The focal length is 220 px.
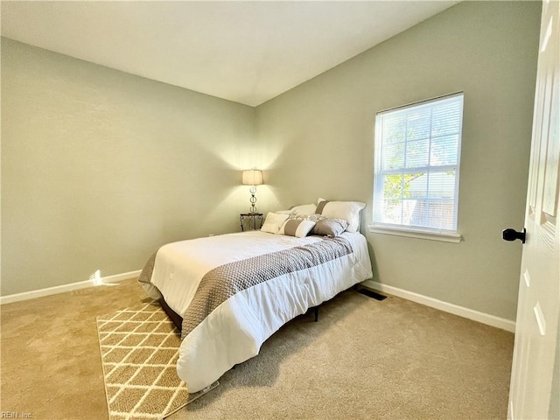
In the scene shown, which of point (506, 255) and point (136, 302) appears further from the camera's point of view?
point (136, 302)

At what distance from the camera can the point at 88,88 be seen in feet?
9.03

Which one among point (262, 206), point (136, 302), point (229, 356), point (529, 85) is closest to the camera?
point (229, 356)

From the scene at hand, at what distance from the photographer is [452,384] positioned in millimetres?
1349

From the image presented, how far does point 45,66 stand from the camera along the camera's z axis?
2498 mm

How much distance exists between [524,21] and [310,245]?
2.42 meters

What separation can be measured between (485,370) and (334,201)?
6.55ft

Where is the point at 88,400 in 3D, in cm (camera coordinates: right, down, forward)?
(-110, 110, 127)

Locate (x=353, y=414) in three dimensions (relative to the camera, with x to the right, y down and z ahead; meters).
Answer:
(0.39, 1.08, 1.17)

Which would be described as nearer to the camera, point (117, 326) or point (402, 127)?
point (117, 326)

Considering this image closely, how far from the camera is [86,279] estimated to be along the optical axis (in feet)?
9.28

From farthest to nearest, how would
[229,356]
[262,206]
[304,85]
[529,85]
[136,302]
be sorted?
[262,206] > [304,85] > [136,302] > [529,85] > [229,356]

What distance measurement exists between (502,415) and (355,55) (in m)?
3.36

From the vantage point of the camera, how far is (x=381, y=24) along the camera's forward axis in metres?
2.22

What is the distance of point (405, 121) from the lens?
2.40 meters

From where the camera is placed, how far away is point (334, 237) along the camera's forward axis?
2418 mm

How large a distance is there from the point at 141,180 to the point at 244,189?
5.70ft

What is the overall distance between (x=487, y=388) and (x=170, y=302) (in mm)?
2208

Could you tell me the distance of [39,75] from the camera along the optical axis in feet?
8.12

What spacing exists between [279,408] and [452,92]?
283 cm

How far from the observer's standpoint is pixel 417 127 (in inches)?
91.0

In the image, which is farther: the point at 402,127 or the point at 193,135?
the point at 193,135

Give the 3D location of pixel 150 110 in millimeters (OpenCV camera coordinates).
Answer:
(-1876, -1434, 3189)
